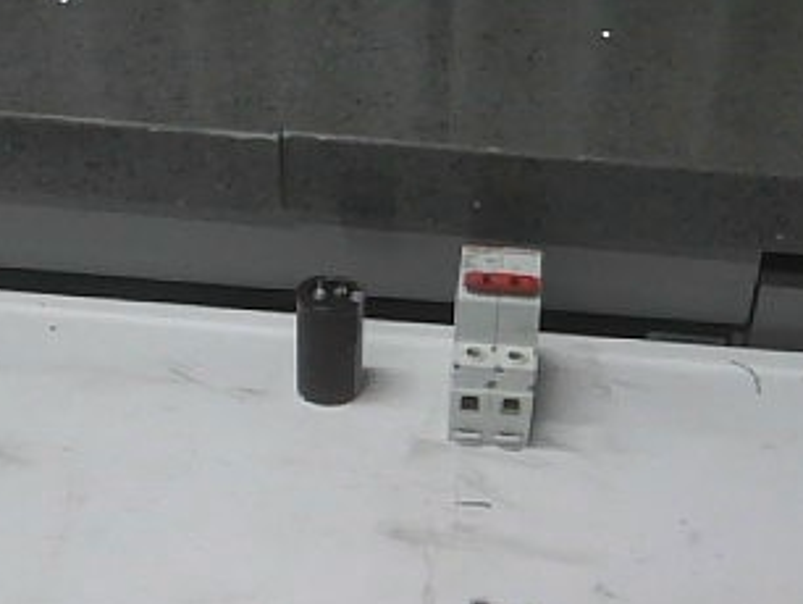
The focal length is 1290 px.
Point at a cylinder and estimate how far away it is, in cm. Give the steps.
Pixel: (331, 303)
Opposite edges: (330, 277), (330, 403)
Apparent span = 403 - 277 = 126 px
True span ~ 5.7 cm
Distance from the camera = focal length * true span / apparent span = 1290 * 5.7 / 126 = 58.4 cm
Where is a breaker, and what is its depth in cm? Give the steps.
Pixel: (499, 282)
Opposite edges: (490, 441), (501, 247)
Apparent span = sqrt((501 - 490)**2 + (441 - 247)**2) = 194 px
True span ~ 8.3 cm
Distance from the camera = focal length * true span / apparent span = 1290 * 8.3 / 194 = 55.2 cm
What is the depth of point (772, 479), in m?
0.546
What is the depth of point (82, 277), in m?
0.640
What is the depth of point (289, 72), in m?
0.640
